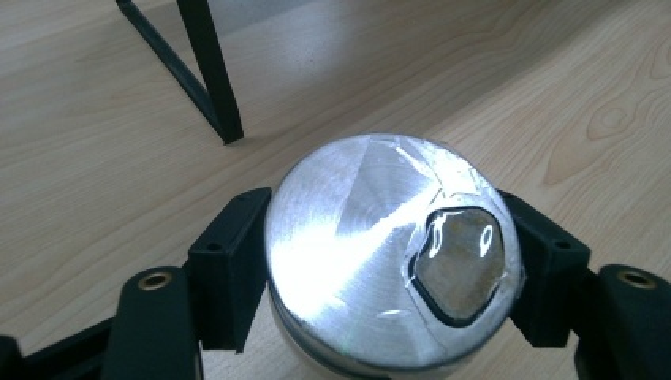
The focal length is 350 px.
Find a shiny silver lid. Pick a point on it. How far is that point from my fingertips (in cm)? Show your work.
Where the fingertips would meet: at (364, 213), depth ≈ 11.4 cm
Shiny silver lid: at (394, 265), depth ≈ 7.5 cm
Ahead = object depth - fingertip depth = 7.5 - 11.4 = -3.9 cm
Right of the fingertips ≈ 0.3 cm
Down from the fingertips ≈ 0.9 cm
Distance = √(ahead² + right² + down²) = √((-3.9)² + 0.3² + 0.9²) = 4.0 cm
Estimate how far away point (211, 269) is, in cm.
7.2
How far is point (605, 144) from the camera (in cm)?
34.6
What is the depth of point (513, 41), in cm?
44.9
